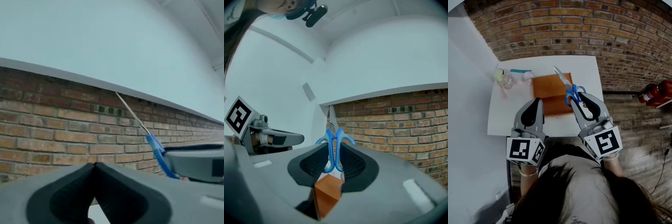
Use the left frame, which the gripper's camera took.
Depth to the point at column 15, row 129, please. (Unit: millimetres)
436
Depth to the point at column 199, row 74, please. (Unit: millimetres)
1562
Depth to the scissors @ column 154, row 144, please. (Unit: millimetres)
152
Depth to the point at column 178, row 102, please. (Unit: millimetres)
962
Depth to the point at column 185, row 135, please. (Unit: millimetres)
1264
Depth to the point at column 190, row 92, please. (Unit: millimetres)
1181
